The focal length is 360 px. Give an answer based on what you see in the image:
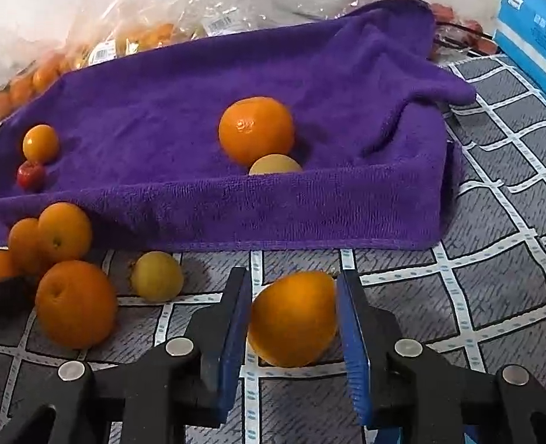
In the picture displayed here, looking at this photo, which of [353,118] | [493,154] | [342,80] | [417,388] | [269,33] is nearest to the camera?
[417,388]

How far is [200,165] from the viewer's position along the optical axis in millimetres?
219

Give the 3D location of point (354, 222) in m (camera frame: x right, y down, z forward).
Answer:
(0.035, 0.001, 0.153)

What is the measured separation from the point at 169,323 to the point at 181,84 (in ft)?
0.768

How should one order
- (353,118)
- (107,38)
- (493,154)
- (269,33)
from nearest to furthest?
(493,154) < (353,118) < (269,33) < (107,38)

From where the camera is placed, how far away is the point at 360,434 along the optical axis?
0.108m

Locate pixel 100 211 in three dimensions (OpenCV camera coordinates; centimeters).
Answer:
(-8.9, -0.4, 17.0)

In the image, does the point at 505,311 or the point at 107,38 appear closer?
the point at 505,311

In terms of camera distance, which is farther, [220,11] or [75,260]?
[220,11]

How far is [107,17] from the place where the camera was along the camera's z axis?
35.8 centimetres

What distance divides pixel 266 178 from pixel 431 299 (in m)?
0.086

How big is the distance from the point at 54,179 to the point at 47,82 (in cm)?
26.3

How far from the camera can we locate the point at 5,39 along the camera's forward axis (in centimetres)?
32.5

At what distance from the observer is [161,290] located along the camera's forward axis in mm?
152

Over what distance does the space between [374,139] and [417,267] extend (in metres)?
0.075

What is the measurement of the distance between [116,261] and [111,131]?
0.141 metres

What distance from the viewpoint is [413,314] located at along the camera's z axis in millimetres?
132

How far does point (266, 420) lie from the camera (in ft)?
0.384

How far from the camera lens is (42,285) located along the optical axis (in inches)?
5.52

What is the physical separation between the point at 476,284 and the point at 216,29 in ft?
1.081

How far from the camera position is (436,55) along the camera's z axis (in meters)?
0.271

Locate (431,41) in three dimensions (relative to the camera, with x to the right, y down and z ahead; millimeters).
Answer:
(139, -157, 266)
